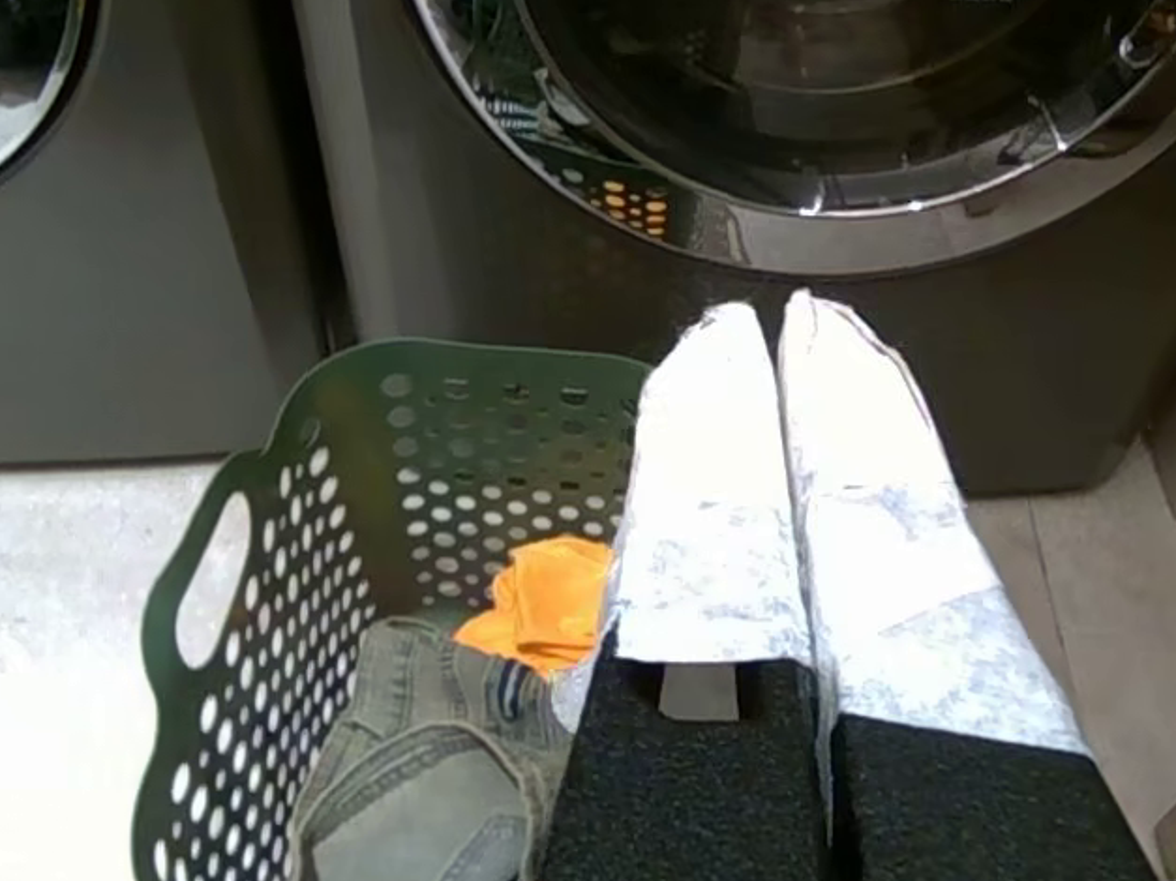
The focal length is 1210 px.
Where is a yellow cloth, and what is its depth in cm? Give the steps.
Pixel: (539, 625)
Opposite edges: (518, 659), (560, 537)
Apparent size = sqrt((560 - 518)^2 + (659 - 537)^2) = 129 px
Real size: about 9.1 cm
Distance = focal length * real size / apparent size = 1210 * 9.1 / 129 = 85.4 cm
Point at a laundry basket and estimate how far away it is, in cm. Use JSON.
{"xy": [447, 456], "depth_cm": 85.9}
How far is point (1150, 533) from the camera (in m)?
1.103
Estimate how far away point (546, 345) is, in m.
0.931
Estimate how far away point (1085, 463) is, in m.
1.078
